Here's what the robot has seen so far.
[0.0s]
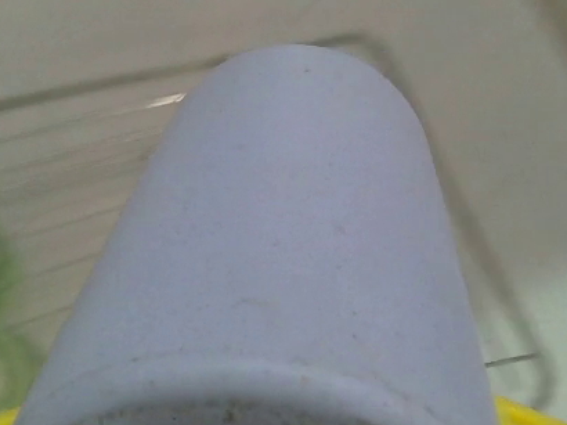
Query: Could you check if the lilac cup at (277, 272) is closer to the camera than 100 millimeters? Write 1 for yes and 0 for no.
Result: 1
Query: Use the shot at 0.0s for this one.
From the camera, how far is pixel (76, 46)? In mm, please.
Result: 474 millimeters
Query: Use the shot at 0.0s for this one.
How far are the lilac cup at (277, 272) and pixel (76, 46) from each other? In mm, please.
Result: 474 millimeters
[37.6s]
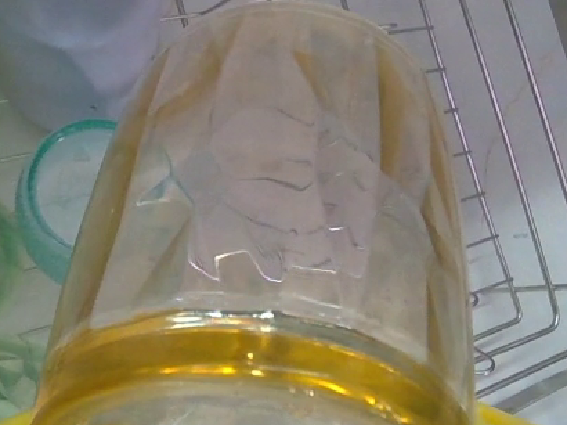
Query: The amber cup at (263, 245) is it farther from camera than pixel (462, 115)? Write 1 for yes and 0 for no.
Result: 0
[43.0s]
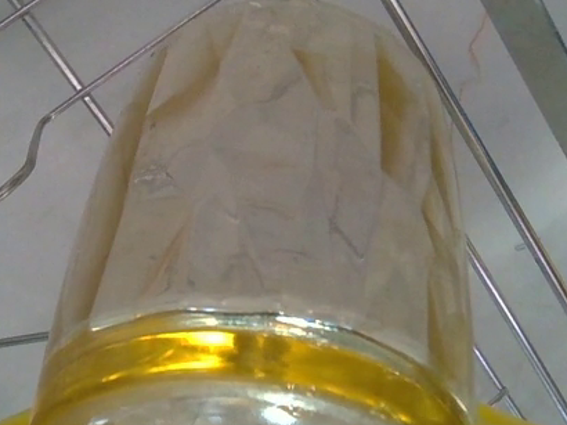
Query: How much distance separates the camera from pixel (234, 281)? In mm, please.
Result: 61 millimeters
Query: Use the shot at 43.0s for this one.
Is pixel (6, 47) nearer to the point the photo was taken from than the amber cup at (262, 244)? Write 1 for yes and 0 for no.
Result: 0
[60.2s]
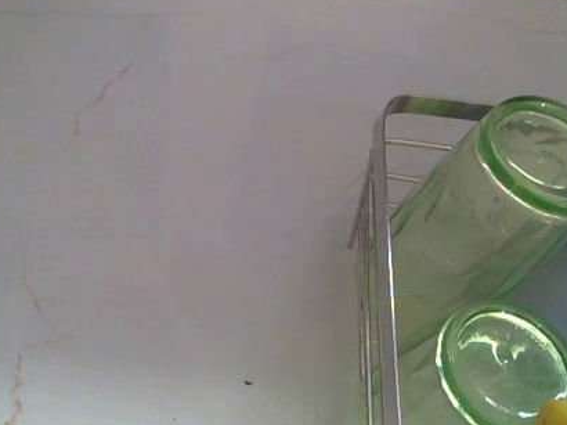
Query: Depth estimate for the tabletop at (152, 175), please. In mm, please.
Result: 386 millimeters
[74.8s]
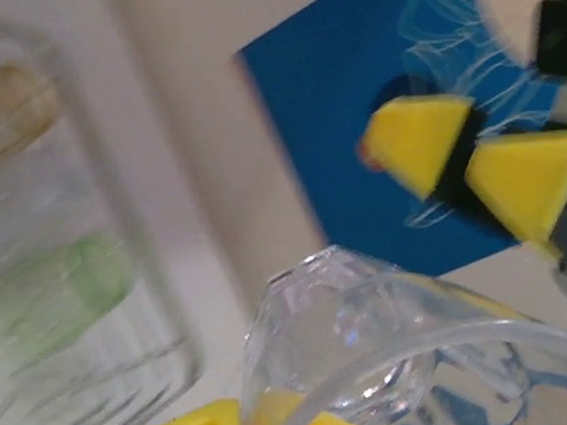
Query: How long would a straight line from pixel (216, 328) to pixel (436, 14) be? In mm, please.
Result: 492 millimeters
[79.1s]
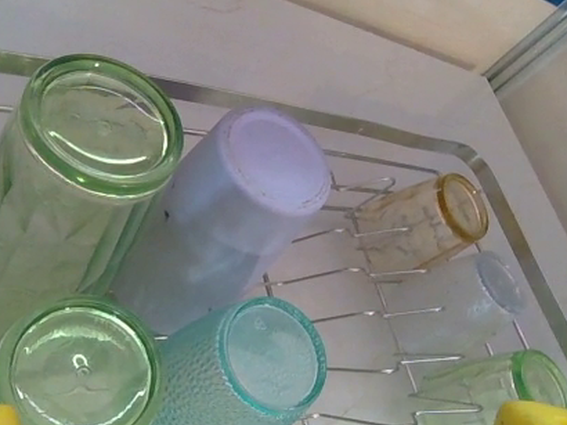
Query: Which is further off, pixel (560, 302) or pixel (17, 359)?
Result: pixel (560, 302)
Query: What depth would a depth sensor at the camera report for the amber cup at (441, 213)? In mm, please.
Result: 405 millimeters
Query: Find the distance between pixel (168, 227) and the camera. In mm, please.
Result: 258 millimeters
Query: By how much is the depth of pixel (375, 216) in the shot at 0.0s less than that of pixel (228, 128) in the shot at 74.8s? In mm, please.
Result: 737 millimeters
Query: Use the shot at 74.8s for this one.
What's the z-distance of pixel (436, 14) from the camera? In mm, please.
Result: 720 millimeters
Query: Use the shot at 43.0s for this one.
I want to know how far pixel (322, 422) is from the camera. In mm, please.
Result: 62 millimeters
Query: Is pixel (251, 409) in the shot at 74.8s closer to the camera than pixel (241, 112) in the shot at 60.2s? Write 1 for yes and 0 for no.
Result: 1
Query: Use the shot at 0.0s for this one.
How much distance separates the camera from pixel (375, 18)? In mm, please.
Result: 598 millimeters
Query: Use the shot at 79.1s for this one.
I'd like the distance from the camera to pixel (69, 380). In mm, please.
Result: 186 millimeters
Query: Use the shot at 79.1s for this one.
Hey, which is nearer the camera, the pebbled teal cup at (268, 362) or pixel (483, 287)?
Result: the pebbled teal cup at (268, 362)
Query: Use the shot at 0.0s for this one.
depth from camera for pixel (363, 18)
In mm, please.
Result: 593 millimeters
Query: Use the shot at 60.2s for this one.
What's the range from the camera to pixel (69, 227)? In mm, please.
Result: 351 millimeters
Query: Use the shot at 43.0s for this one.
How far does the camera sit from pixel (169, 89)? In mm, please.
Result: 87 millimeters
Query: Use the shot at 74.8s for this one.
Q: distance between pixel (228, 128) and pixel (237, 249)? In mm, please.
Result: 183 millimeters
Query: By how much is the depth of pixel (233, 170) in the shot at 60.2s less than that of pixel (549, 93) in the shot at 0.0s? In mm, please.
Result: 242 millimeters
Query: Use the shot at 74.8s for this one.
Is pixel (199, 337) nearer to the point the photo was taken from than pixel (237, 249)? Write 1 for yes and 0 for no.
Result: 1
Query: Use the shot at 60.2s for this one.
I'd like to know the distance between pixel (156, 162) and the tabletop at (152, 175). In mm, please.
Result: 12 millimeters
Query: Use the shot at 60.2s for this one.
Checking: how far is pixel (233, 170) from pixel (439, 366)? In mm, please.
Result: 222 millimeters
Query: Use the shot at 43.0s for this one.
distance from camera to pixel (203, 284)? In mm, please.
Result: 61 millimeters
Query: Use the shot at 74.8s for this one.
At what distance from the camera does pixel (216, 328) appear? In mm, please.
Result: 685 millimeters
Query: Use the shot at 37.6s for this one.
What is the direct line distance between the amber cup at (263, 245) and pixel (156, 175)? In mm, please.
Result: 20 millimeters
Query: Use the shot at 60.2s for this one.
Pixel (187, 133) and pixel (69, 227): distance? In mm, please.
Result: 115 millimeters
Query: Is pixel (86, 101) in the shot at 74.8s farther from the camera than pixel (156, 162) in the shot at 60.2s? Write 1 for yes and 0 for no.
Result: 1
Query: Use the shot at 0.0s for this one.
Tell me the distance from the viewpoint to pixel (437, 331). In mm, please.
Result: 68 millimeters
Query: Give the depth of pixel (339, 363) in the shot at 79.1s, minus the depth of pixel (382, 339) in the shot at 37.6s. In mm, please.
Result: 340 millimeters
